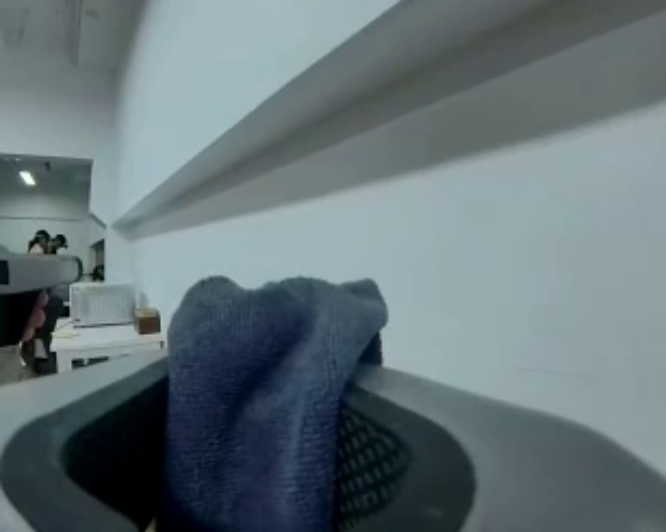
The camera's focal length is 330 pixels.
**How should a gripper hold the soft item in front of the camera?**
Pinch a fold firmly

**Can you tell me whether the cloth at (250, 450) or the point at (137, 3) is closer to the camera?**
The cloth at (250, 450).

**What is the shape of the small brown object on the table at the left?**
It is boxy, roughly like a cube.

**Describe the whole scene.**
A dark blue, towel-like cloth is right in front of the camera, next to a plain pale wall with a ledge running along it. To the left, a white table holds a white boxy object and a small brown one. Farther back, people can be seen in a room with a bright ceiling light.

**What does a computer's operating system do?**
It manages the computer's hardware and lets other programs run on it.

